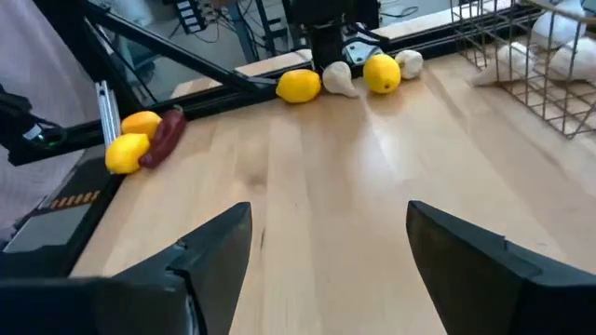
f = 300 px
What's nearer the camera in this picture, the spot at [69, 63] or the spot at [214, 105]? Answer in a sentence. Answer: The spot at [214, 105] is the nearer one.
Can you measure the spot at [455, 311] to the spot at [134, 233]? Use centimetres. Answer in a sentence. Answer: I get 36.3 cm.
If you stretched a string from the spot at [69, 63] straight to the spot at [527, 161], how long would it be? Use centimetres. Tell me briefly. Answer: Close to 302.2 cm.
